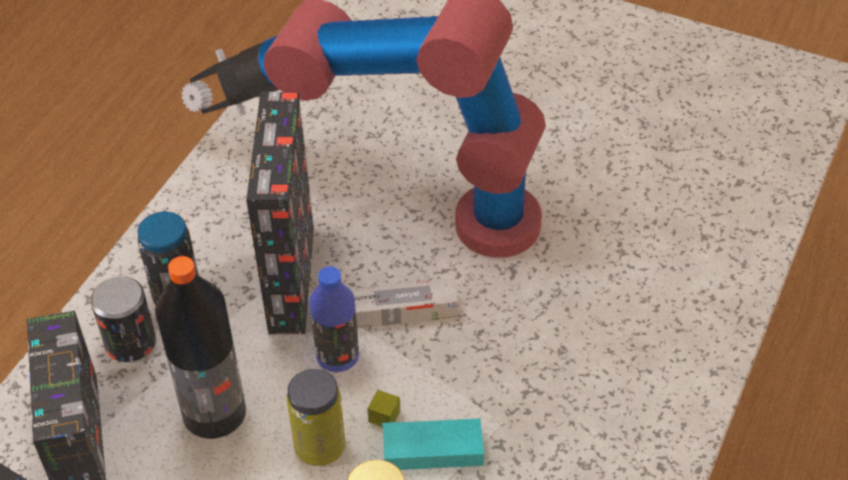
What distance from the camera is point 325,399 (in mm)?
1731

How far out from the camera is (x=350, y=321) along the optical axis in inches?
73.03

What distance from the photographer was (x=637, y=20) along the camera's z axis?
2419mm

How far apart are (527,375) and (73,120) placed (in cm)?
179.1

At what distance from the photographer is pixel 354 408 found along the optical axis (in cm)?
188.2

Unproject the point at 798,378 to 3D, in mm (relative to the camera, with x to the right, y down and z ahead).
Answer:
(764, 283, 2792)

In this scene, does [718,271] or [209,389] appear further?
[718,271]

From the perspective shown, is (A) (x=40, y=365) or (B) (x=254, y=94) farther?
(B) (x=254, y=94)

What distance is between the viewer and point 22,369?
193.5 centimetres

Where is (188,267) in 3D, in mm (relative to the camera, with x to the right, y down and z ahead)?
(-283, 33, 1646)

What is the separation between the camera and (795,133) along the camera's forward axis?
222.6cm

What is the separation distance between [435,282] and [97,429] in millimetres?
515

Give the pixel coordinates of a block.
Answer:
[383,408]

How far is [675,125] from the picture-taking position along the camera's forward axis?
2.243 meters

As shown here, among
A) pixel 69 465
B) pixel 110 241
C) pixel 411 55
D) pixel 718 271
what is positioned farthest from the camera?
pixel 110 241

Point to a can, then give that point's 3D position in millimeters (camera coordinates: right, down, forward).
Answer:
(123,319), at (-410, 108, 1865)

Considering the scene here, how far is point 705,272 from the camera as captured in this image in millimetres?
2035

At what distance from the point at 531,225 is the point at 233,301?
458mm

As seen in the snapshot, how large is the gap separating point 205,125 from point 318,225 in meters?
1.278
